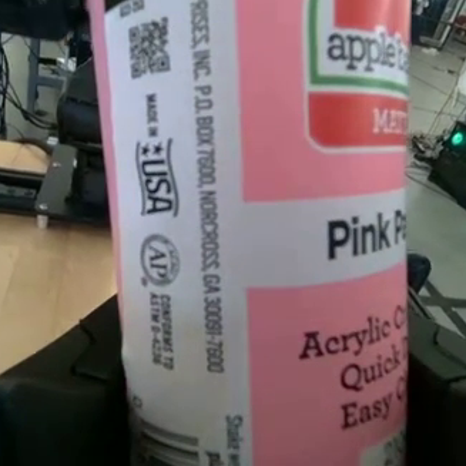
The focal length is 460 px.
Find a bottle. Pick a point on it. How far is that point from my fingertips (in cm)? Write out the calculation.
Where the fingertips would meet: pixel (249, 285), depth ≈ 10.9 cm
Bottle: pixel (255, 91), depth ≈ 5.2 cm
Forward = object depth - fingertip depth = 5.2 - 10.9 = -5.7 cm
Right of the fingertips ≈ -0.5 cm
Down from the fingertips ≈ -3.2 cm
Total distance = sqrt(forward^2 + right^2 + down^2) = sqrt((-5.7)^2 + (-0.5)^2 + (-3.2)^2) = 6.6 cm
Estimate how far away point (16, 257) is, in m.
0.471
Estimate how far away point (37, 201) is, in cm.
52.3
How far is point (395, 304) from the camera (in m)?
0.061
